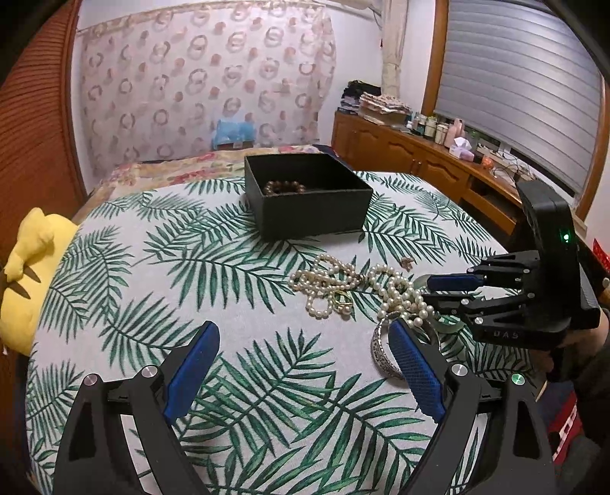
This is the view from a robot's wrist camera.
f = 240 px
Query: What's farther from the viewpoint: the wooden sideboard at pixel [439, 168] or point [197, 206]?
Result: the wooden sideboard at pixel [439, 168]
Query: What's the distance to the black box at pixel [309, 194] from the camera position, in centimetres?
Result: 22.5 centimetres
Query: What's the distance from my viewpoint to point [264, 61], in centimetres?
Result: 144.1 centimetres
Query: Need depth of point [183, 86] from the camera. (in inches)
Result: 52.4 inches
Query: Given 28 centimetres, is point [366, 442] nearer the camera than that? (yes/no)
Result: yes
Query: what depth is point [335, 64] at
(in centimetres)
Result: 161.8 centimetres
